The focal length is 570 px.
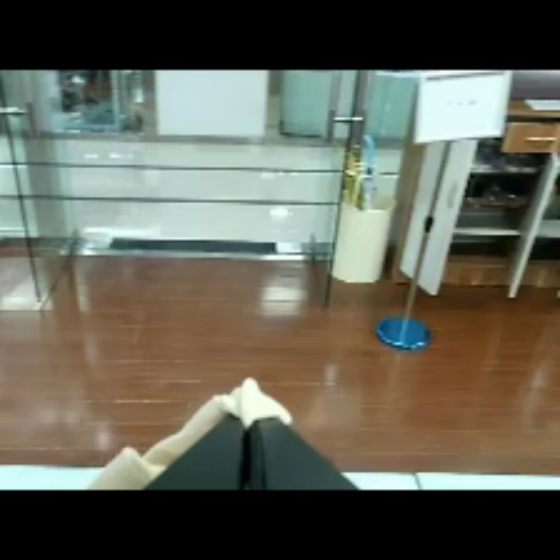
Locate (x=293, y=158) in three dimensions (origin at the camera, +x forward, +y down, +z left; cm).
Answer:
(220.0, -58.6, -19.4)

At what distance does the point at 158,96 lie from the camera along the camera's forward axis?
2.077m

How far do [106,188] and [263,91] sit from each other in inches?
28.41

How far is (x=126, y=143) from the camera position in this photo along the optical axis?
2175 mm

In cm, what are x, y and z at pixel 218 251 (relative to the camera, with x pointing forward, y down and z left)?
(239.2, -25.0, 10.2)

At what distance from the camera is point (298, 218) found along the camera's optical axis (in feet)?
7.679

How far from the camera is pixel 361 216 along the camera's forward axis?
2149 millimetres

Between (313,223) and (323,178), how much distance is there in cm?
19.7

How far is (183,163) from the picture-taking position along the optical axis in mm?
2218

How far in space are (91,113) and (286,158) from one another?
74.4cm

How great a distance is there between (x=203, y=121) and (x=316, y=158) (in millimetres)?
449

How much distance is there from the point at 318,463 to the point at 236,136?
212.7 centimetres

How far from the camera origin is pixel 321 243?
2.396 meters

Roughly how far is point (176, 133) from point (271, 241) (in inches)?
22.79

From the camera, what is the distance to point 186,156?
7.220 feet

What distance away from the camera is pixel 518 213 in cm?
218.2

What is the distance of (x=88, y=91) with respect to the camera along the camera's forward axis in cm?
206.9

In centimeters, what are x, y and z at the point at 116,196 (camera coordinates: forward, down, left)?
(229.5, -46.1, 50.8)
